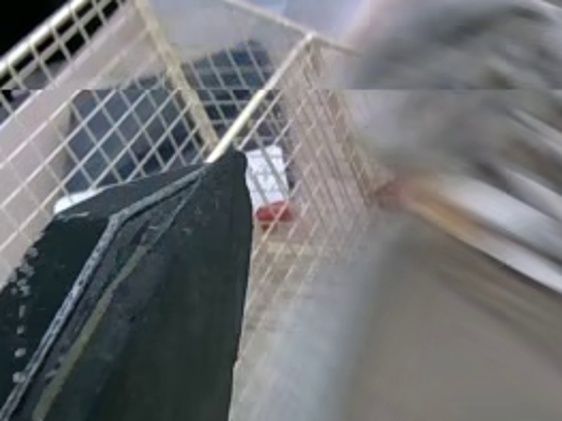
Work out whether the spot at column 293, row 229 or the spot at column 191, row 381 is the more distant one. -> The spot at column 293, row 229, I'd say.
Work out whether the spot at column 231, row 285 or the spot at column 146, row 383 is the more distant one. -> The spot at column 231, row 285, I'd say.
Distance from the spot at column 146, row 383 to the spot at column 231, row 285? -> My estimate is 28 millimetres.
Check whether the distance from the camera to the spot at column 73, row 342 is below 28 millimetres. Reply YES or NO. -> NO
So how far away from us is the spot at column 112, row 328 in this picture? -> It's about 68 millimetres away.
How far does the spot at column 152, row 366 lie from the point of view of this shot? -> Close to 73 millimetres.
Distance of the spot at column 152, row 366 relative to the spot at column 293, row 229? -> They're about 407 millimetres apart.
